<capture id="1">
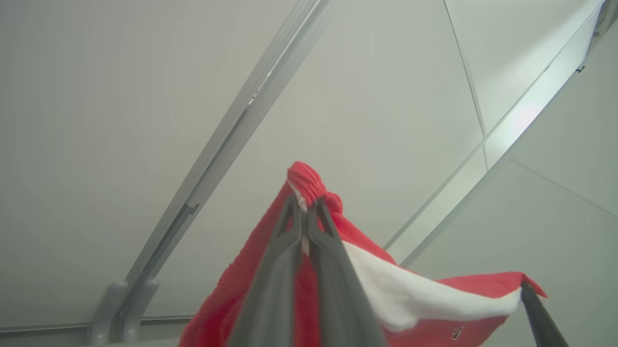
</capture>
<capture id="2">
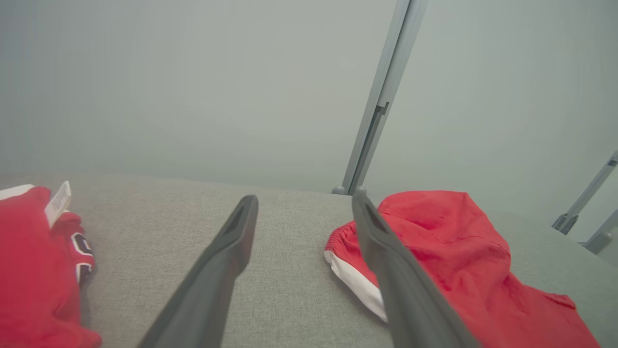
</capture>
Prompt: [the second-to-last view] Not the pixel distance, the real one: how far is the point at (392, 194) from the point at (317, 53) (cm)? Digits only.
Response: 66.6

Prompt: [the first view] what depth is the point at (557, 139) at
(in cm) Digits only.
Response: 92.0

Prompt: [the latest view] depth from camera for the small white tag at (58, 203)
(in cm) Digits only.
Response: 17.5

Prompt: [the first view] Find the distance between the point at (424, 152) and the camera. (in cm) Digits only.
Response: 92.0

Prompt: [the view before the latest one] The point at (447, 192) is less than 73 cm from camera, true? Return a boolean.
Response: False

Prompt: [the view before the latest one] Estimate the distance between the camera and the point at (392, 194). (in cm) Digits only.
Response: 97.1

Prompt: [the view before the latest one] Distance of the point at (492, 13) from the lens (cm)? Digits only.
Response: 65.3

